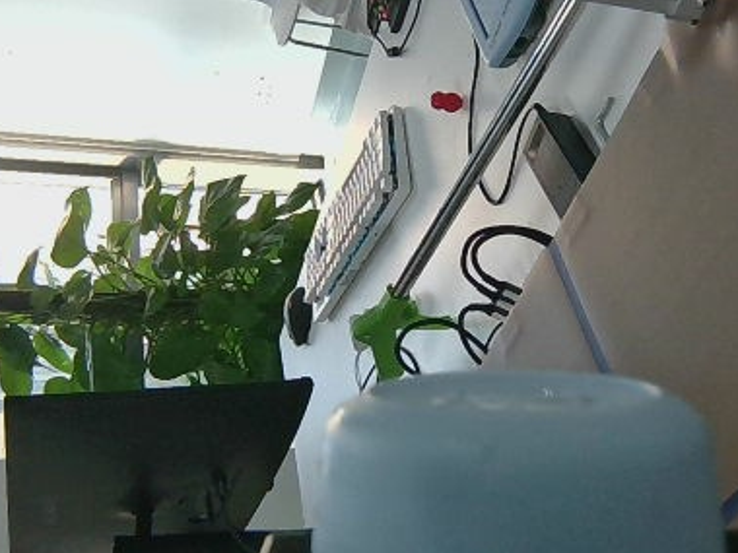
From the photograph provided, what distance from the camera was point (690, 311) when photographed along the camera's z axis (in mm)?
499

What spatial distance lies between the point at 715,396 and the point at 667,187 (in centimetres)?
12.7

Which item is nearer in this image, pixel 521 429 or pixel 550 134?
pixel 521 429

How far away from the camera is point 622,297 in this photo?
0.564 m

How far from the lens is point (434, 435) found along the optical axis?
118mm

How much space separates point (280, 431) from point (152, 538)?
8.82 inches

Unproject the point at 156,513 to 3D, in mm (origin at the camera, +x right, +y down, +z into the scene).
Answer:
(-267, 299, 1178)

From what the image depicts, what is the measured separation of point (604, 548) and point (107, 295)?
2.983m

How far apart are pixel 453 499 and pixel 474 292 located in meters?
0.737

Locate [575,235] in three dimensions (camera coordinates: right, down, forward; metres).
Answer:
(0.143, -0.028, 0.617)

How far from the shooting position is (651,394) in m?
0.126

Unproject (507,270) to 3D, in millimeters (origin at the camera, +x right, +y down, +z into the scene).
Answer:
(122, -5, 789)

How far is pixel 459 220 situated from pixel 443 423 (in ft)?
2.672

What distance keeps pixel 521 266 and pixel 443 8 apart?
1.335ft

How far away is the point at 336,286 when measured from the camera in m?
1.364

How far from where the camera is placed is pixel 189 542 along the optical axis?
3.801 ft

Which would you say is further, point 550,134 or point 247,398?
point 247,398

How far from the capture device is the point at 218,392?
3.251 feet

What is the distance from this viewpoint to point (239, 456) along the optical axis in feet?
3.626

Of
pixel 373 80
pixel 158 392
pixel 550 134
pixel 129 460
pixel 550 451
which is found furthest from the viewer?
pixel 373 80

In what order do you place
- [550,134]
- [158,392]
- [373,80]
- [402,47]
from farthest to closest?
[373,80] → [402,47] → [158,392] → [550,134]

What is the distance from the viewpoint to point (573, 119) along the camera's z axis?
75.4cm

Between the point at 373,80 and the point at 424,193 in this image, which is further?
the point at 373,80
